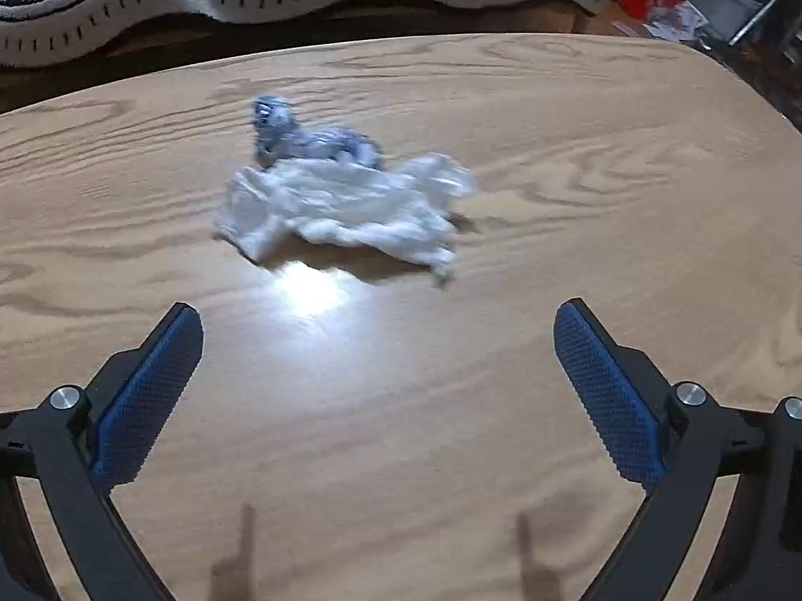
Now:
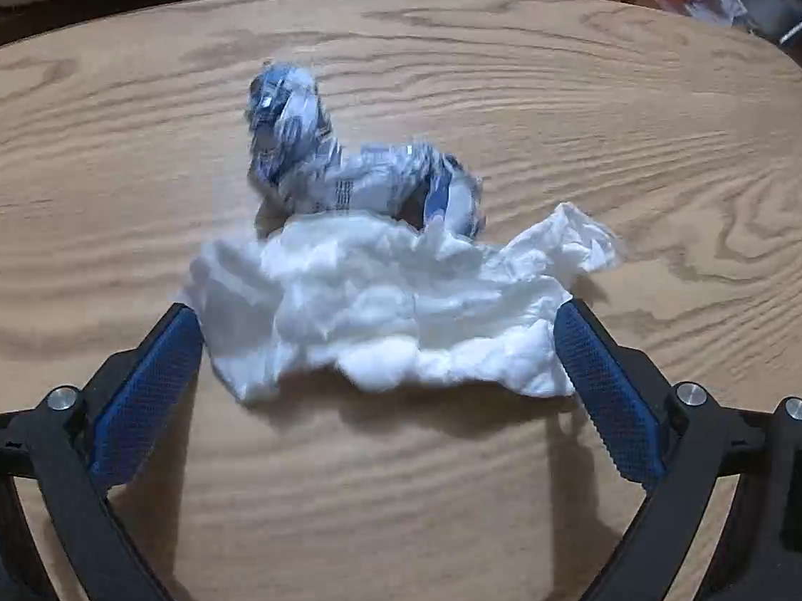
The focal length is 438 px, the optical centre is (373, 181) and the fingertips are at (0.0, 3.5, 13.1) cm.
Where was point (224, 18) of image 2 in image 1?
[227, 73]
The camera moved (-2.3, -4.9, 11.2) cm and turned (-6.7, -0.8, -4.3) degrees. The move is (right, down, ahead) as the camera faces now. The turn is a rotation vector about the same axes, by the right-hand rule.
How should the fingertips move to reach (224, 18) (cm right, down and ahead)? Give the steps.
Same point in image 1: (227, 73)
Lens distortion: too large to triangulate
Depth by eye ≈ 21.2 cm
Right of the camera ≈ -7.9 cm
Down from the camera ≈ -8.7 cm
Offset = (right, down, depth) - fingertips = (-7.9, -8.7, 21.2) - (0.0, 3.5, 13.1) = (-7.9, -12.2, 8.1) cm
If I closed now, would that point be between the fingertips? no
